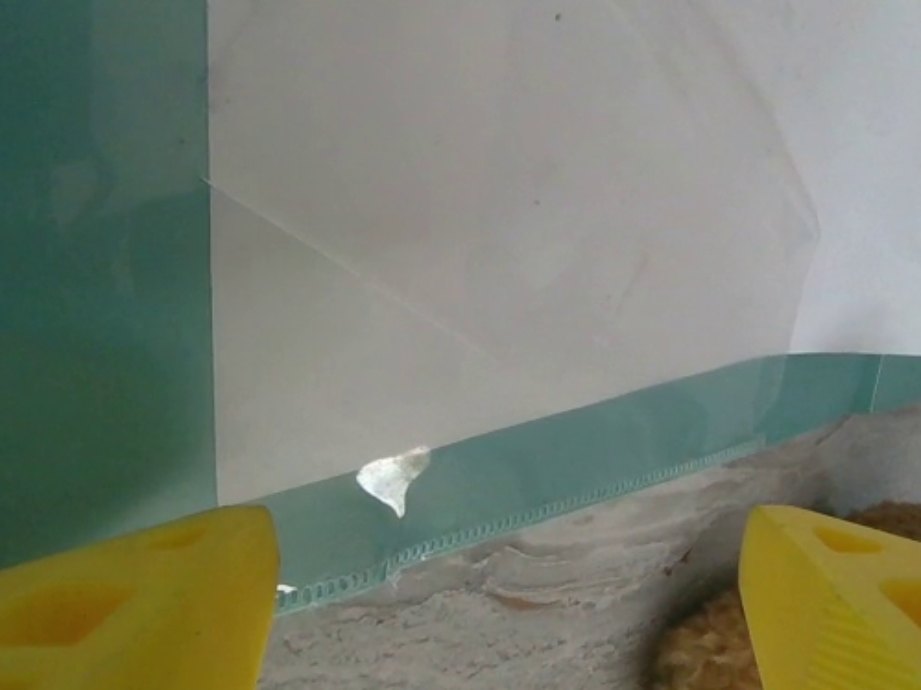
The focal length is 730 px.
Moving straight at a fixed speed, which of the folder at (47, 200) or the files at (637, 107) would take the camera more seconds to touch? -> The files
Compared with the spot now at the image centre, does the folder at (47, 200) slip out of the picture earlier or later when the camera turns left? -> Later
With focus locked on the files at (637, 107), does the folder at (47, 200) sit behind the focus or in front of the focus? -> In front of the focus
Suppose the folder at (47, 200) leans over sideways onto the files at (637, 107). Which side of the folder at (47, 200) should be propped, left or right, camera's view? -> Right
